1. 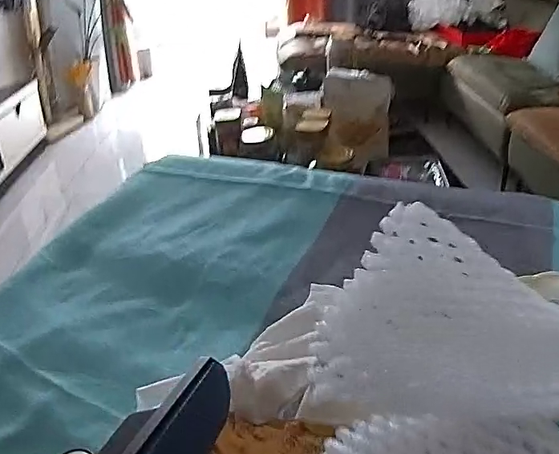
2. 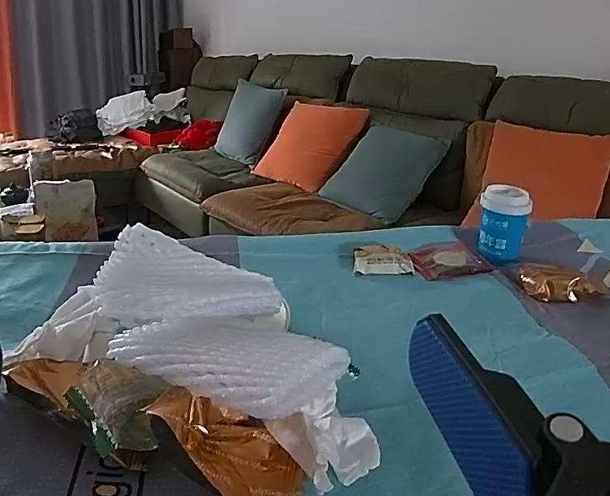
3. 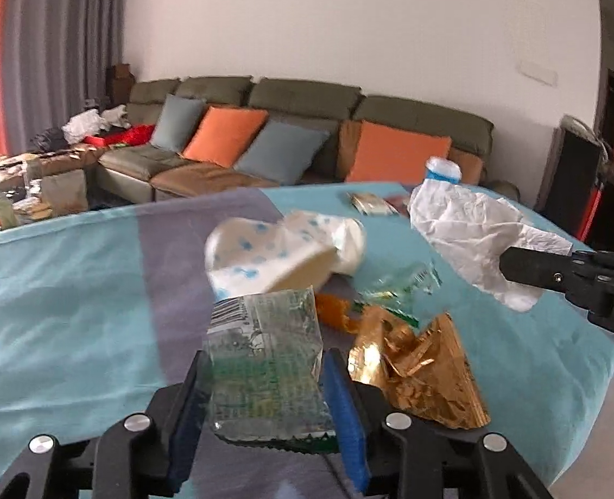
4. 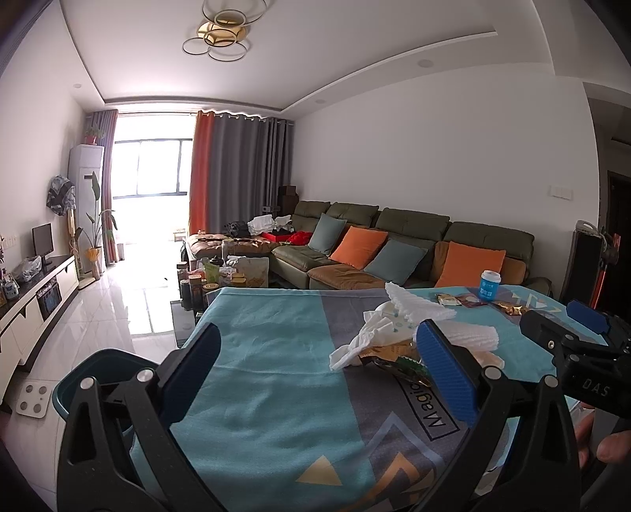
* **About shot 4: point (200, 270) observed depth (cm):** 132
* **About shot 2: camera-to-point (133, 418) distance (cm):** 23
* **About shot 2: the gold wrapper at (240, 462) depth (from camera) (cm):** 24
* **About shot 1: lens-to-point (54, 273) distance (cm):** 35
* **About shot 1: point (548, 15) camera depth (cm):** 212
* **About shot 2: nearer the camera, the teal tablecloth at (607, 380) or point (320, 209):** teal tablecloth at (607, 380)
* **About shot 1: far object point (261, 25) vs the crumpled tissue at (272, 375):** point (261, 25)
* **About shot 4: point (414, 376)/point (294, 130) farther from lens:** point (294, 130)
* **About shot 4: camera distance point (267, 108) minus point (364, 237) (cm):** 123
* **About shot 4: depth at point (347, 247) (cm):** 214
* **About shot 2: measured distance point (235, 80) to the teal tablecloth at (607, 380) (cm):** 274
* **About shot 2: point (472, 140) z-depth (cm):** 159
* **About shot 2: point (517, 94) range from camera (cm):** 156
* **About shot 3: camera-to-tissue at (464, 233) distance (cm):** 18
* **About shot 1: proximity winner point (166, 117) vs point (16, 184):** point (16, 184)
